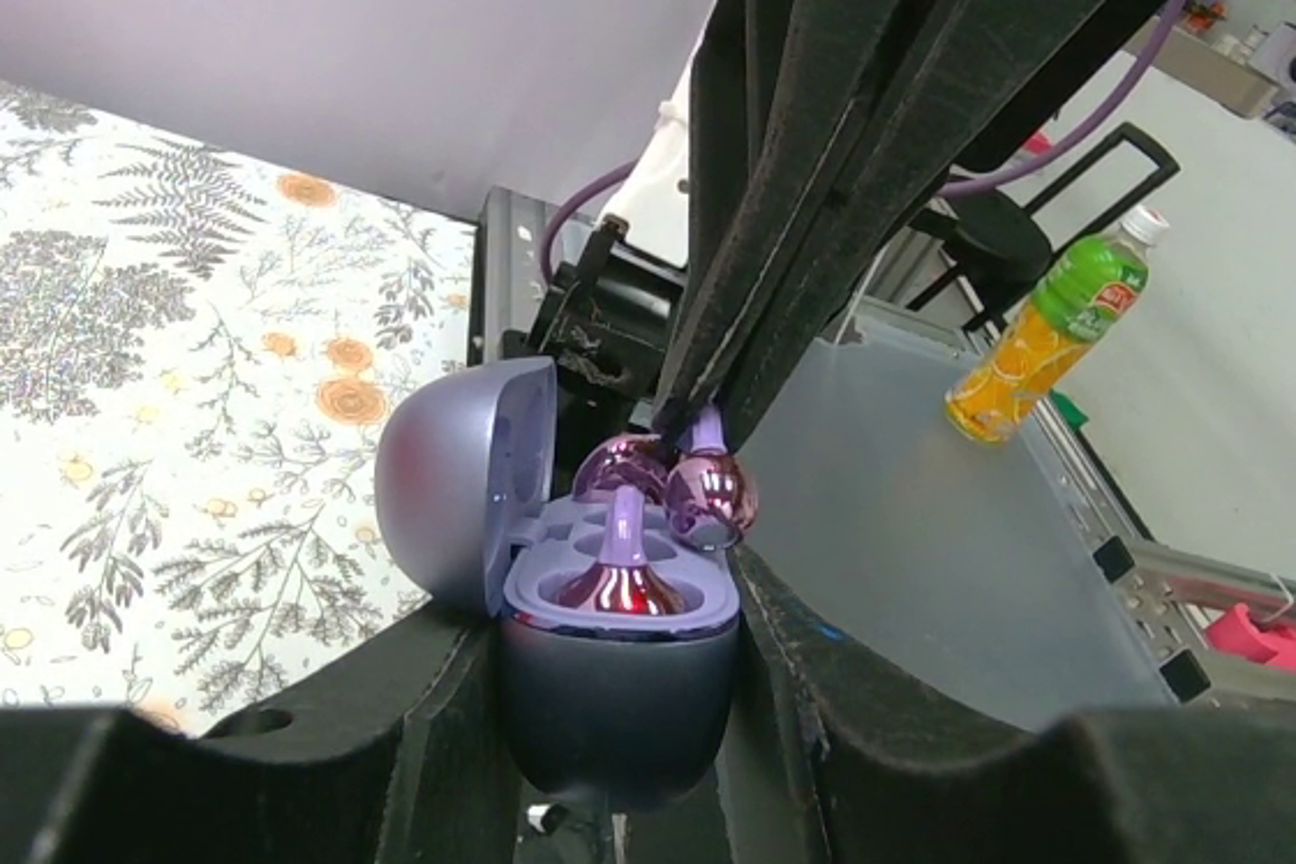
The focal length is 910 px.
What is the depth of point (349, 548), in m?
0.437
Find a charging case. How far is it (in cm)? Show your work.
Position in the image: (613, 701)
Endpoints: (448, 377), (695, 784)
Span in the image = sqrt((695 - 448)^2 + (784 - 377)^2) = 476 px
True span: about 5.2 cm
Distance from the camera = focal length * true span / span in the image = 910 * 5.2 / 476 = 9.9 cm
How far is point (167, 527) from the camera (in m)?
0.404
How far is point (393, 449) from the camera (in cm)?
9.9
